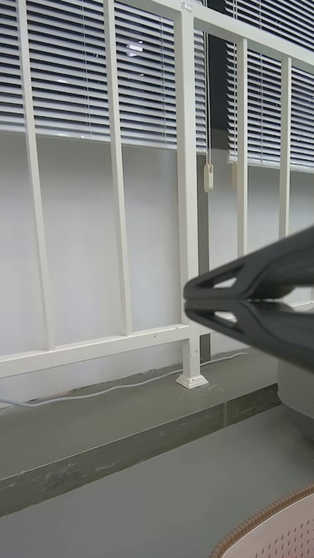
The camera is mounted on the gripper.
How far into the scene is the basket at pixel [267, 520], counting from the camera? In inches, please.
14.8 in
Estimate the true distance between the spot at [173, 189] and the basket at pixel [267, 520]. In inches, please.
38.4 in
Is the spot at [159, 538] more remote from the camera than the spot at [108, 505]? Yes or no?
no
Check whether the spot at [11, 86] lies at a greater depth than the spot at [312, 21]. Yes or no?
no
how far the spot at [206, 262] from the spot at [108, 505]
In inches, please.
30.8 in
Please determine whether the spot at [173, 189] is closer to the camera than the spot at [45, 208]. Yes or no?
no
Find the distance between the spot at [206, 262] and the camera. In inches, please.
44.6 in
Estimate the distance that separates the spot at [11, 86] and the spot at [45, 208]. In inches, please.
11.7 in
